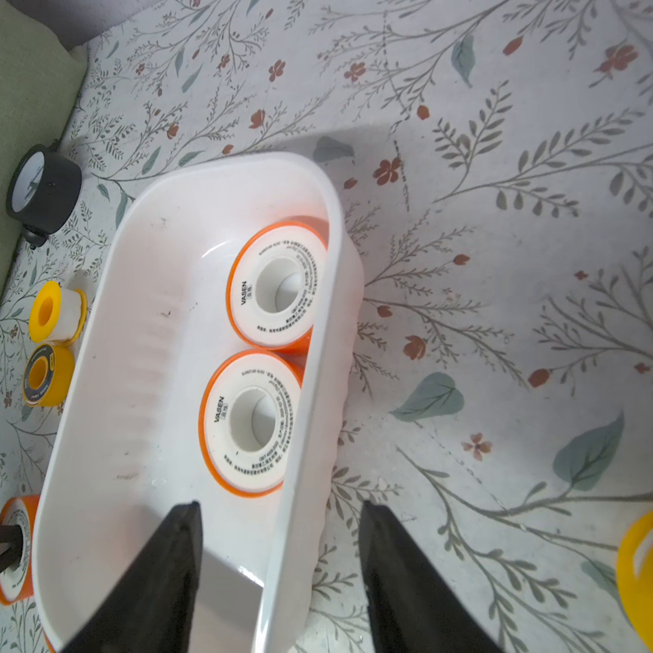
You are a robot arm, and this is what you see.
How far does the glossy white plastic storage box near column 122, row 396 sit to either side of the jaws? left: 0.106m
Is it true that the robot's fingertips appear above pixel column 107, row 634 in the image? yes
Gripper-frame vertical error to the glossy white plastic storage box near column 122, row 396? down: 0.065m
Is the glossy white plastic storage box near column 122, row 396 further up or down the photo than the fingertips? up
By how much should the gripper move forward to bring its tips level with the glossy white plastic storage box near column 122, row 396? approx. 0.135m
